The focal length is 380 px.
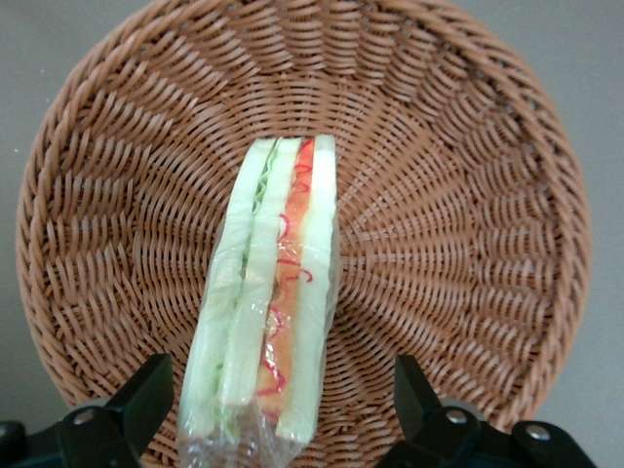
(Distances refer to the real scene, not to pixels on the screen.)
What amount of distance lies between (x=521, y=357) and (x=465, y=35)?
0.17 metres

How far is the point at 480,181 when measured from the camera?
0.22 m

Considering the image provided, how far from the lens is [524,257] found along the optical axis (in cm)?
20.5

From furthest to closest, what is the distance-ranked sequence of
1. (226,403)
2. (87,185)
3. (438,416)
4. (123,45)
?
(87,185) → (123,45) → (226,403) → (438,416)

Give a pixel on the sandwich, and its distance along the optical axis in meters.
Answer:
(268,292), 0.148 meters

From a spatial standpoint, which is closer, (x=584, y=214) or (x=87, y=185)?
(x=584, y=214)

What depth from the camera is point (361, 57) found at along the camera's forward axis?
0.21 m

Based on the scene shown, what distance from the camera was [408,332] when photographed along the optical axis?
9.23 inches

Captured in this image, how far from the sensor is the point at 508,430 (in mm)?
197

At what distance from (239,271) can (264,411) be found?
0.177ft

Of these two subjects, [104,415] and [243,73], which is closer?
[104,415]

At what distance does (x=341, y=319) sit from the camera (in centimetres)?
23.8

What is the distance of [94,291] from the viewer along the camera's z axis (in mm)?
223

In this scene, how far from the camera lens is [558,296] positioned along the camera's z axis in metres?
0.19

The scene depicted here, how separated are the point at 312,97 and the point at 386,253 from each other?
102mm

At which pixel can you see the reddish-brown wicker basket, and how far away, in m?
[468,195], 0.224 m

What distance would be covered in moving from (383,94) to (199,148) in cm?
11.4

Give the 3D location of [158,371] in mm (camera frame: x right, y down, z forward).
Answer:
(-56, 48, 135)

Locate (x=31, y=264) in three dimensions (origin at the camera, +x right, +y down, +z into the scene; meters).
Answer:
(-0.147, 0.013, 0.195)
